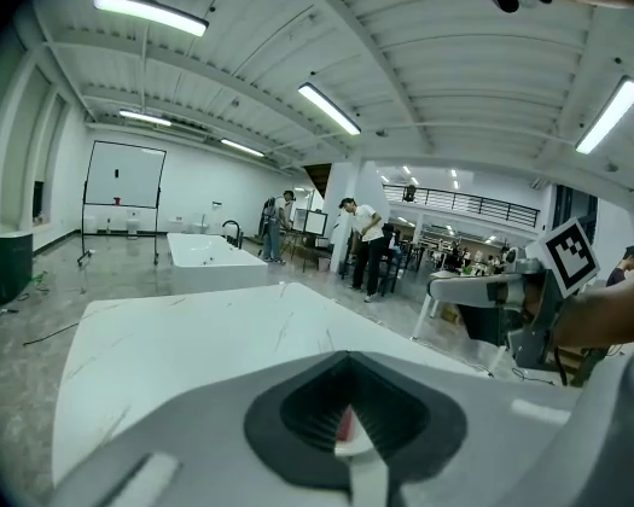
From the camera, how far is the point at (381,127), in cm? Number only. 254.5
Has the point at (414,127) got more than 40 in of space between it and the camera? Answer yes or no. yes
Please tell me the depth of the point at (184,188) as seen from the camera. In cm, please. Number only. 421.0
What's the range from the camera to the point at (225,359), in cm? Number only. 30.3
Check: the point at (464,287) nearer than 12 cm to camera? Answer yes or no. no
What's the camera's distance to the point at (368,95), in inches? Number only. 78.7
